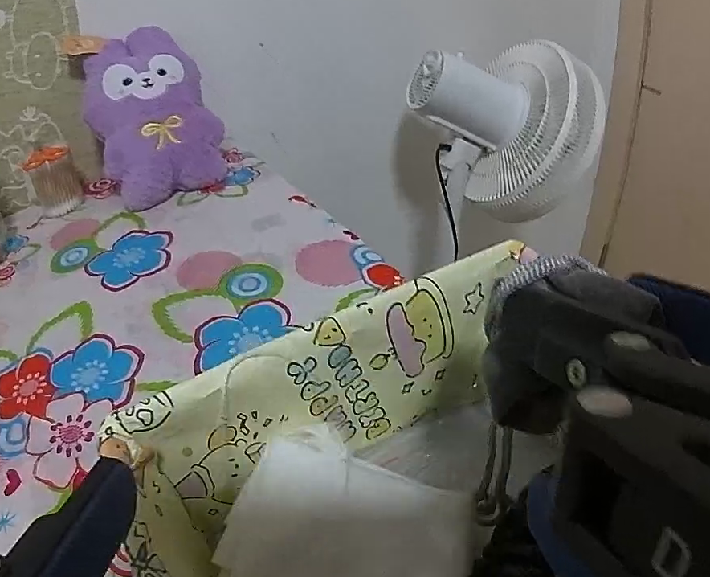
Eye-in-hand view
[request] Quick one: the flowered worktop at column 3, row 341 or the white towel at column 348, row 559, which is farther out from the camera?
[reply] The flowered worktop sits farther back.
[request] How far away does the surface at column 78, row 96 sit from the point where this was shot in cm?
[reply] Depth: 51.0 cm.
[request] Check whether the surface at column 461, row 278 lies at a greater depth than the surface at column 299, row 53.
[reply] no
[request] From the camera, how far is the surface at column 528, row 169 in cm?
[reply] Looks like 63.2 cm.
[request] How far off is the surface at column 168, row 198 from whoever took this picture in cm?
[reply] Somewhere near 50.0 cm.
